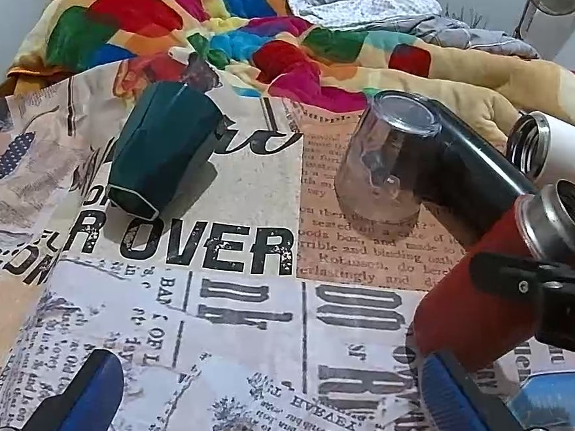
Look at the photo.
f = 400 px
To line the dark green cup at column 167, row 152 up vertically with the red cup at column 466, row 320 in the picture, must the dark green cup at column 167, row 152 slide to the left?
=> No
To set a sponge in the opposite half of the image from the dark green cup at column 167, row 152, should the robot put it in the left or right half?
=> Right
